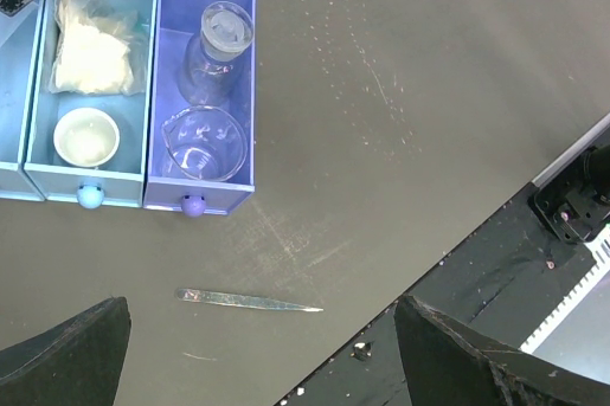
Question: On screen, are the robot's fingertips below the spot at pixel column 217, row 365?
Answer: No

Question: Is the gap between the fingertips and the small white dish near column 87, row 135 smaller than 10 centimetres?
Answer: No

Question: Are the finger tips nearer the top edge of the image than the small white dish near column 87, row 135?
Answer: No

